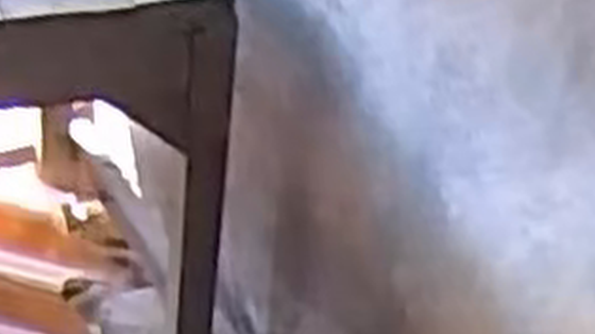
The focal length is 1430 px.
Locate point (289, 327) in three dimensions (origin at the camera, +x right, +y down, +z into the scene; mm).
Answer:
(-7, 142, 1285)

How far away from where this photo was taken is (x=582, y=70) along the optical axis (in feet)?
2.784

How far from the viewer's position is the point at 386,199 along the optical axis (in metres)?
1.054

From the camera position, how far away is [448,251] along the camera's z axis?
998 millimetres

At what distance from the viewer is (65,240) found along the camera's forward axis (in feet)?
5.075

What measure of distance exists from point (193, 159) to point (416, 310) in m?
0.243

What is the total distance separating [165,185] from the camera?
5.074 ft

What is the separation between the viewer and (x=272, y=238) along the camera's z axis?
50.15 inches

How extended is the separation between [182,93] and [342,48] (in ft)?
0.416

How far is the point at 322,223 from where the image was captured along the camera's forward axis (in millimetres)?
1175

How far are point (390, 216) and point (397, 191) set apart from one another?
0.093ft

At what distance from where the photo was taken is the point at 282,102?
1178 mm

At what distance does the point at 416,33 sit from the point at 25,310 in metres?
0.634

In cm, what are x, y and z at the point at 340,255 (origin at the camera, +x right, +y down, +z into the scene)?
(3.5, 7.1, 116.2)

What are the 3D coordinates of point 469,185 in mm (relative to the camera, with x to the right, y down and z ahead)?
(113, 12, 955)

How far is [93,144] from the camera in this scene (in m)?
1.638

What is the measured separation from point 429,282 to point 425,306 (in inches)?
0.90

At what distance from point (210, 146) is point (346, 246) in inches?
5.52
